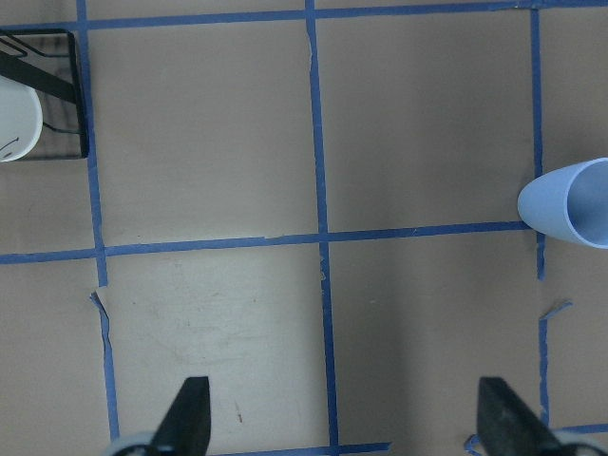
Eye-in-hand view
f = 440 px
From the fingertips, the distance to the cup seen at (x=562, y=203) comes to 32.1 centimeters.
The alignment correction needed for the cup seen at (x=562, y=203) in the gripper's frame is 21.1 centimeters right and 5.4 centimeters up.
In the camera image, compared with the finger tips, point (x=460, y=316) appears higher.
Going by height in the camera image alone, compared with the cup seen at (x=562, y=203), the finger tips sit lower.
